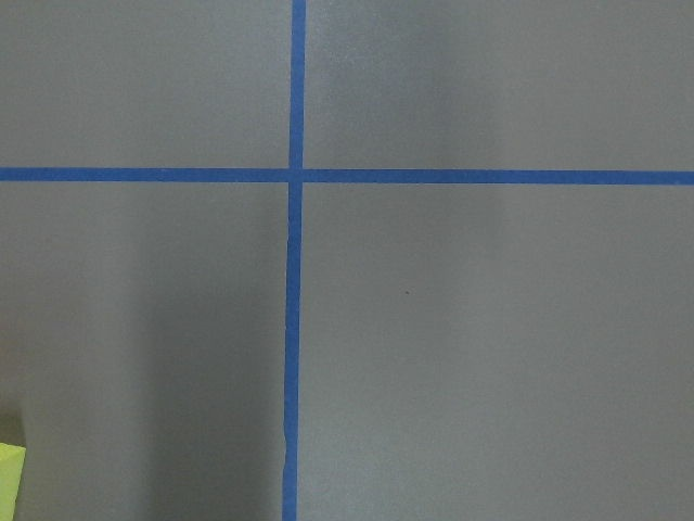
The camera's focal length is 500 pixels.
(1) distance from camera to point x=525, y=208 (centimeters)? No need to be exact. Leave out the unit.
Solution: 36
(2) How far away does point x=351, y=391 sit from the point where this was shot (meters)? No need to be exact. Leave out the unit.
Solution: 0.35
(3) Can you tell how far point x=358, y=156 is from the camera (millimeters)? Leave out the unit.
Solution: 362
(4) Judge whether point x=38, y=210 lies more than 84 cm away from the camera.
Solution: no
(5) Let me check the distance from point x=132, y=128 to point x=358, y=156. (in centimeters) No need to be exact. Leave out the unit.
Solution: 17
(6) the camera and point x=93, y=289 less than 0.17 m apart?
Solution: no
